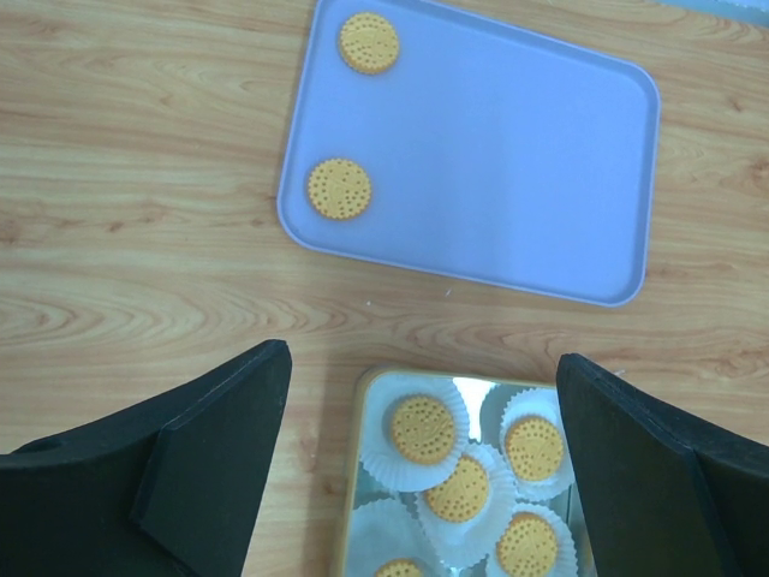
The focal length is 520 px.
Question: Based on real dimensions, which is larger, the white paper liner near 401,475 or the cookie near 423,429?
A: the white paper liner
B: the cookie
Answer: A

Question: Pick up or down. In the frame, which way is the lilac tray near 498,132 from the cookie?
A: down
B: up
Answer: B

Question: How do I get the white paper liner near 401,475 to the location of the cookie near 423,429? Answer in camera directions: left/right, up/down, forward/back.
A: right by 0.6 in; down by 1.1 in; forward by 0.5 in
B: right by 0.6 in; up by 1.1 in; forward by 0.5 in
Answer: B

